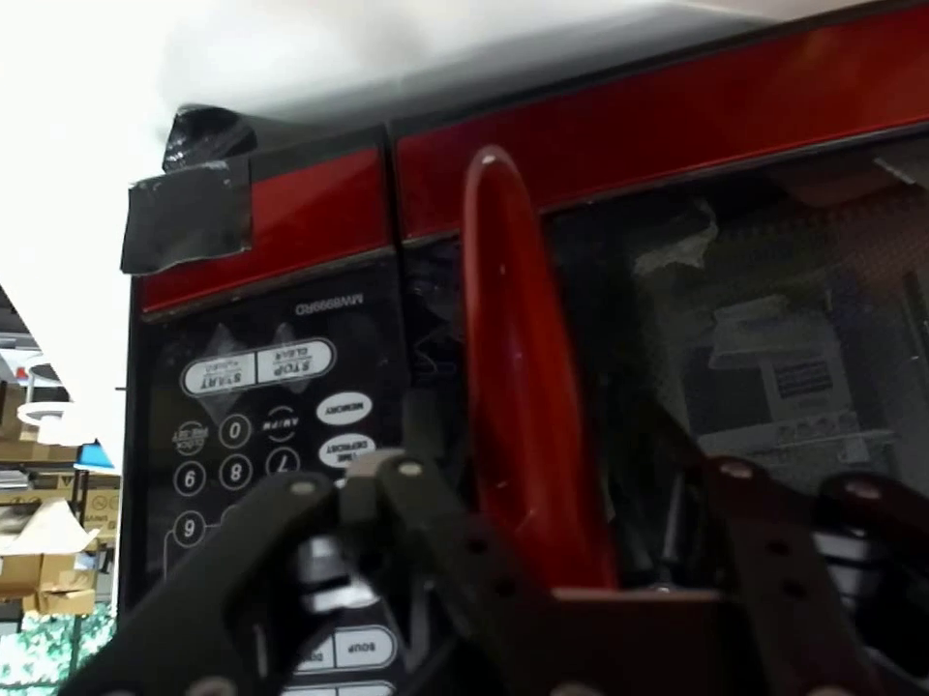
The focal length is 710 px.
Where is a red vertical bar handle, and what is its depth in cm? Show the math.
Pixel: (514, 357)
Edge pixels: (468, 383), (573, 362)
Size in the image = sqrt((573 - 468)**2 + (383 - 362)**2) = 107 px
Real size ~ 2.5 cm
Depth = focal length * real size / size in the image = 710 * 2.5 / 107 = 16.6 cm
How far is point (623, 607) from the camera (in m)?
0.094
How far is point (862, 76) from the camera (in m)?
0.204
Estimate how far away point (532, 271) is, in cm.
17.5
